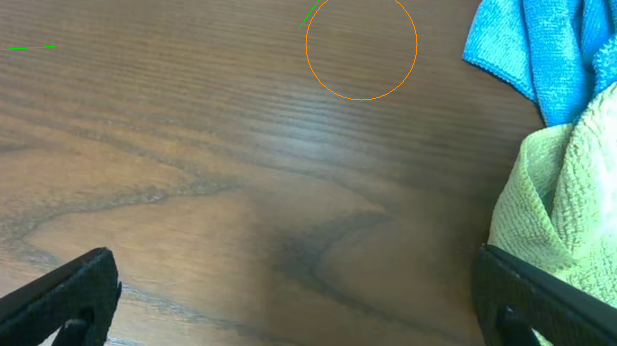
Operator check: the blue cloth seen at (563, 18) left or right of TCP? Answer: right
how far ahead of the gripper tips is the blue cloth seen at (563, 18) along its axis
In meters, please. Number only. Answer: 0.14
